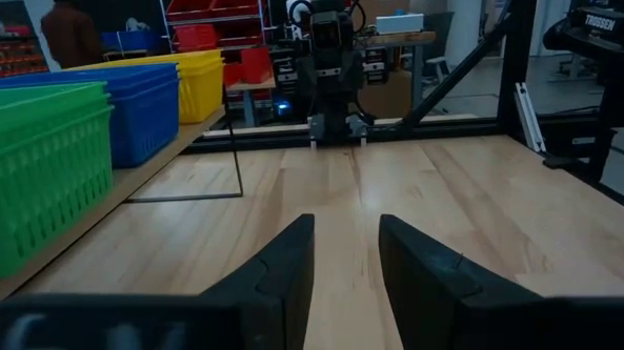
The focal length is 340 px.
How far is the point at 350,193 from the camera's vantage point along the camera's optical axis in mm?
533

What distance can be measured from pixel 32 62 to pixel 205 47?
320.1cm

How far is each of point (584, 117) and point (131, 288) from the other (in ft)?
2.979

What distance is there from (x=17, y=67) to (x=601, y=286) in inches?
206.77

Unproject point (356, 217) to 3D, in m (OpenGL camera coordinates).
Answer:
(0.061, -0.058, -0.468)

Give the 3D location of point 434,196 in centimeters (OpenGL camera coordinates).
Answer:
(18.3, -3.1, -50.4)

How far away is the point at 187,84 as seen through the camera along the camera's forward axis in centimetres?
39.1

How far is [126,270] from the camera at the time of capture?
39.8 centimetres

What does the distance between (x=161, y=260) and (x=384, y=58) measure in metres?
0.448

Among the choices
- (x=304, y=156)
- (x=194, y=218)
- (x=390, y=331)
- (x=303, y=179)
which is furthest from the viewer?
(x=304, y=156)

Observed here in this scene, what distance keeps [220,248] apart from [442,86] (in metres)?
0.549

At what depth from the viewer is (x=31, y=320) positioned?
35 millimetres

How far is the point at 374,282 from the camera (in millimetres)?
347

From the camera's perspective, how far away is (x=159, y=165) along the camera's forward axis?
0.314m

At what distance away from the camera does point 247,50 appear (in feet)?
7.558

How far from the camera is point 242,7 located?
4.265 m

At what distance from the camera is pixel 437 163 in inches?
24.27

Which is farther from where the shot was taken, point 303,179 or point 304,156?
point 304,156

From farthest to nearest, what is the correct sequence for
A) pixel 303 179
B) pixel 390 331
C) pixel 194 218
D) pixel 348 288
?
pixel 303 179 → pixel 194 218 → pixel 348 288 → pixel 390 331

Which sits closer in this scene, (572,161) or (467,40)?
(572,161)

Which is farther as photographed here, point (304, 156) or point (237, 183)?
point (304, 156)

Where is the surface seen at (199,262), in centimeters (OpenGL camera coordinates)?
(-13.2, -10.3, -40.3)

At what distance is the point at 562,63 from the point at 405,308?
652.5 centimetres
